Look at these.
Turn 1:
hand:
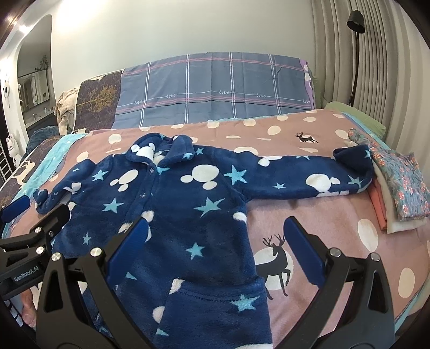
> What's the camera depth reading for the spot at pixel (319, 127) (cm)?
63.3 centimetres.
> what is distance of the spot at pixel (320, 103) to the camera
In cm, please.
109.7 centimetres.
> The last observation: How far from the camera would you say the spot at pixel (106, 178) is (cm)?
37.8 centimetres.
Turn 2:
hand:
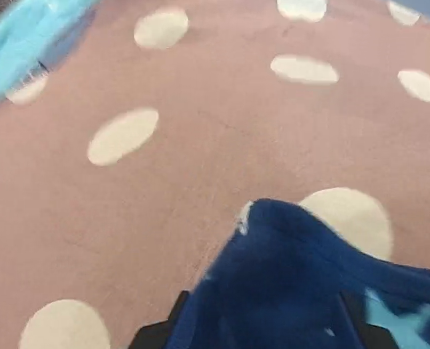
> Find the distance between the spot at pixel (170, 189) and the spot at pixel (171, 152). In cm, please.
3.6 centimetres.
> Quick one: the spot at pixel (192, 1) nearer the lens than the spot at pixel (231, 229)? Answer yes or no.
No.
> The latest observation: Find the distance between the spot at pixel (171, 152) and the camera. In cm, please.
26.0 centimetres.
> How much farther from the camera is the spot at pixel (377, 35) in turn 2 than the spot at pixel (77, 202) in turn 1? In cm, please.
12.3 centimetres.
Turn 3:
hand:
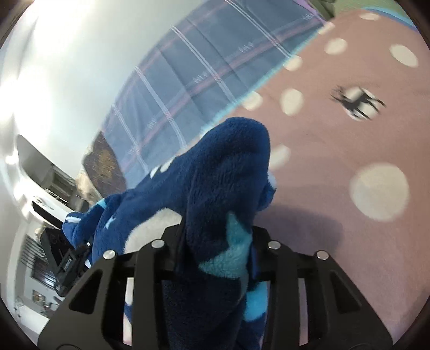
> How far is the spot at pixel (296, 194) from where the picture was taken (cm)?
18.7 centimetres.
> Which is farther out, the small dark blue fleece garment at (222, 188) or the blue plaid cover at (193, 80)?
The blue plaid cover.
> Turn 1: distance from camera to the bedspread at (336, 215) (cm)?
23.2 centimetres.
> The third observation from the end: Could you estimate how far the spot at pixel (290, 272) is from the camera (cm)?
18.6 centimetres.
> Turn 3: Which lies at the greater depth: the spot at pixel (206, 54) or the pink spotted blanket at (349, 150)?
The spot at pixel (206, 54).
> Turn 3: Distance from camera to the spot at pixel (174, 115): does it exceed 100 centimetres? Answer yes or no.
No.
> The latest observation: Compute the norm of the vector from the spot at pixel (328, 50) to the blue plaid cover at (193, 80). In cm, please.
58.1 centimetres.
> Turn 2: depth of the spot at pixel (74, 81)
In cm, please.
35.8 centimetres.
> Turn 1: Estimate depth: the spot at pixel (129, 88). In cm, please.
100.7 centimetres.
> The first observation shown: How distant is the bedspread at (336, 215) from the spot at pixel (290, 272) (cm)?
13.7 centimetres.
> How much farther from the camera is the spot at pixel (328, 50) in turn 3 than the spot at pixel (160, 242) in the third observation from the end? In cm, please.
3.8 centimetres.
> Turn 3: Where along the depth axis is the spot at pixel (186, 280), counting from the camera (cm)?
7.6 centimetres.
